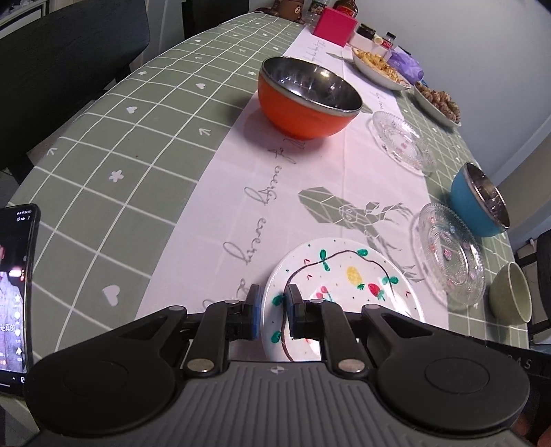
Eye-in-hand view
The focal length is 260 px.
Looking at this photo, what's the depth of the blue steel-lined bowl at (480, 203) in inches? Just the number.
11.0

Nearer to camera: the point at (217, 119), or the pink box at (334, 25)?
point at (217, 119)

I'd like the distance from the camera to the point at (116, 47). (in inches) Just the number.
12.4

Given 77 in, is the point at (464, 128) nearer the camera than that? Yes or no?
yes

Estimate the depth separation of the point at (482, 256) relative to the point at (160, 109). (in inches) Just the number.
2.7

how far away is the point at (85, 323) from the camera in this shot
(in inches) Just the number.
5.3

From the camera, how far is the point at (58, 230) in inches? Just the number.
6.1

